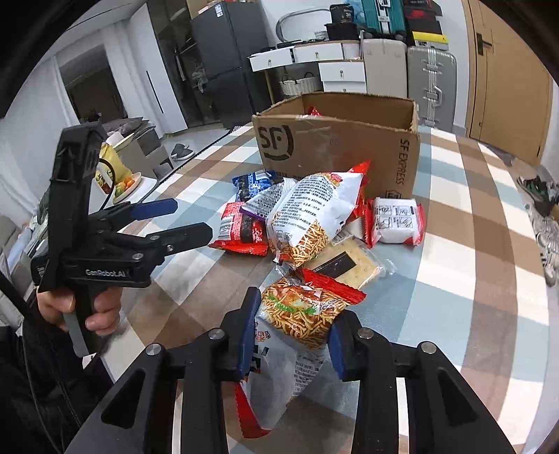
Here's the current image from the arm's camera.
Tell me: the spot at pixel (354, 110) or the spot at pixel (277, 94), which is nearer the camera?
=> the spot at pixel (354, 110)
Tell me: the spot at pixel (113, 275) or the spot at pixel (211, 277), which is nearer the camera?
=> the spot at pixel (113, 275)
Tell me: the spot at pixel (363, 118) or the spot at pixel (129, 186), which is nearer the camera?
=> the spot at pixel (363, 118)
Tell me the distance between the camera and the spot at pixel (126, 328). In cm, please. Round it.
=> 19 cm
If you stretched a string from the spot at pixel (113, 275) straight to the spot at pixel (363, 118), how long would it be in cm? Round it.
=> 38 cm
